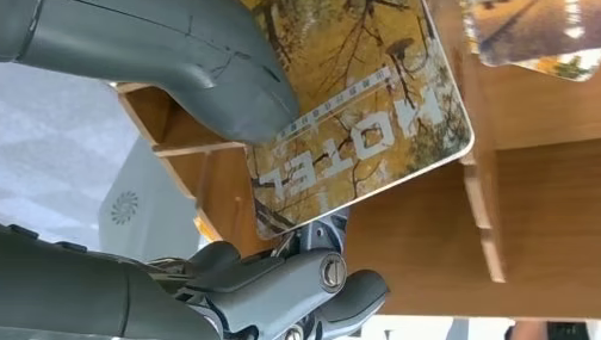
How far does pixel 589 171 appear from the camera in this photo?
16.7cm

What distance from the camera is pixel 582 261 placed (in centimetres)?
15.7

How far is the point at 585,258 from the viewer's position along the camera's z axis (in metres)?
0.157

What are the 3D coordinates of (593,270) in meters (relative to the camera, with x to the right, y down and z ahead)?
(0.086, 0.030, 0.155)

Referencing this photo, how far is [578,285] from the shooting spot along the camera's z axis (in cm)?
15.5

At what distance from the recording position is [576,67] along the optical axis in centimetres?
15.3

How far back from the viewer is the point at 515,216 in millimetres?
171

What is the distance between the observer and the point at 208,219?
0.180 meters

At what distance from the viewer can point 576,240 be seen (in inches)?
6.31

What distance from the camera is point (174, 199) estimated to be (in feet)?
4.261
